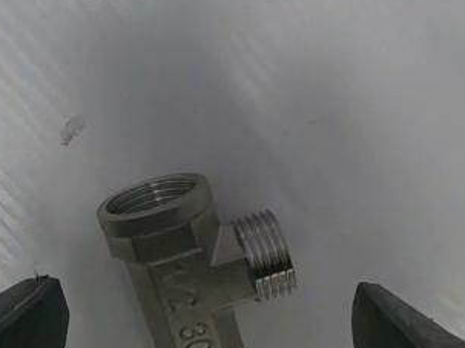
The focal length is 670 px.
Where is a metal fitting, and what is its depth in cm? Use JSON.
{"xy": [206, 264], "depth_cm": 14.6}
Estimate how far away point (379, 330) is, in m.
0.120
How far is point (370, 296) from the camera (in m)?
0.132
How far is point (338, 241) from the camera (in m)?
0.165
